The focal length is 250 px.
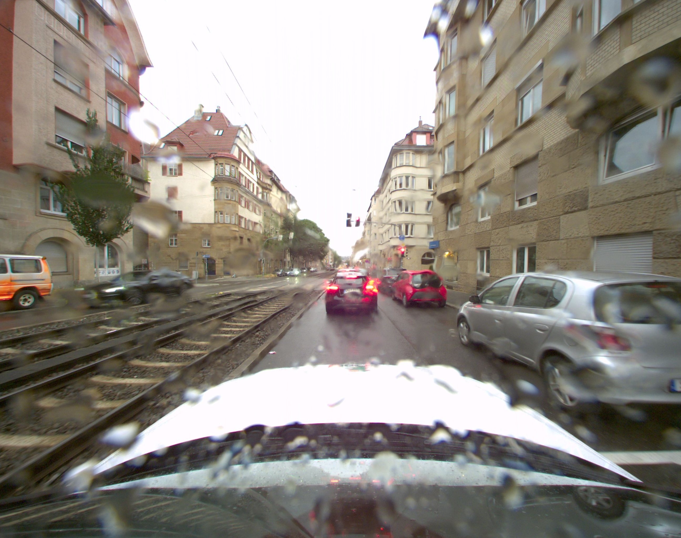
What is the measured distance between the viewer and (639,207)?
5.92 meters

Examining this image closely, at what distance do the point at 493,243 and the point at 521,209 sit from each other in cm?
216

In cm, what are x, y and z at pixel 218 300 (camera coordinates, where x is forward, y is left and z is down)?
(1313, 654, 166)

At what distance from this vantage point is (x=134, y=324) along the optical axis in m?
7.62

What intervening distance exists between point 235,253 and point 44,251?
75.9 feet

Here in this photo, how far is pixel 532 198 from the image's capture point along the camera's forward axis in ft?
32.8

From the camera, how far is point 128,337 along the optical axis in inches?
212

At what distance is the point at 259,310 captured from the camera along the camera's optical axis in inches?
395

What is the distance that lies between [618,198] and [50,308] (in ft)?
61.4

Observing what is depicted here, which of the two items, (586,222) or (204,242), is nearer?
(586,222)

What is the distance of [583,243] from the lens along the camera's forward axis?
7.29 metres

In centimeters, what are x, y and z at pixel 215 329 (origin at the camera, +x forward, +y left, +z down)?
(698, 357, 167)

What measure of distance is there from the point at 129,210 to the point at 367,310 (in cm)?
1366

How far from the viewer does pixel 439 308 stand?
9.65 m

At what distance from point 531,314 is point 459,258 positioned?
12989 mm

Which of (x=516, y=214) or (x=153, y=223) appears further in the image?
(x=153, y=223)

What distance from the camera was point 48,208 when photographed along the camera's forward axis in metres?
16.2

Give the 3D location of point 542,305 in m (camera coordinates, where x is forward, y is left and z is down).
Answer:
(3.42, -2.64, 0.50)

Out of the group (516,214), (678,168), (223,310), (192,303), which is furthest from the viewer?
(192,303)

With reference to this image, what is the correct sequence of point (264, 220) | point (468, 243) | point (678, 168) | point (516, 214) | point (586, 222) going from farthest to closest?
point (264, 220)
point (468, 243)
point (516, 214)
point (586, 222)
point (678, 168)

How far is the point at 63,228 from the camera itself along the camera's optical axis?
14.5 meters

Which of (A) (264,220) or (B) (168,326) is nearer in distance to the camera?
(B) (168,326)

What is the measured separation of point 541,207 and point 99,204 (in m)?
18.9
